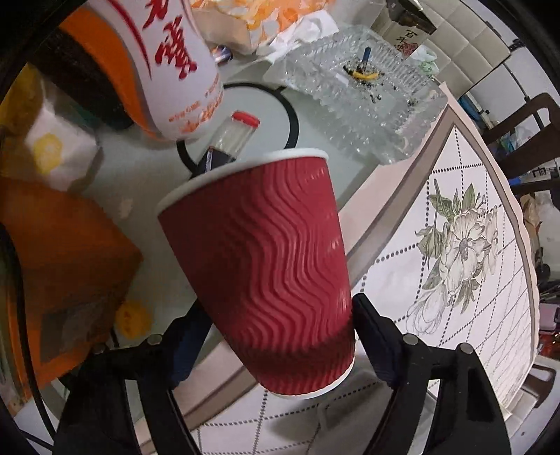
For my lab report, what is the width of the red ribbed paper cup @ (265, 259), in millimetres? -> 65 millimetres
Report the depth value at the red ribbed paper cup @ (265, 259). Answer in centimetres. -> 6.9 centimetres
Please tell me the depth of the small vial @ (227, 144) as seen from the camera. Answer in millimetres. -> 146 millimetres
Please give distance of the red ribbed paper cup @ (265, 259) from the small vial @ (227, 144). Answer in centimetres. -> 11.5 centimetres
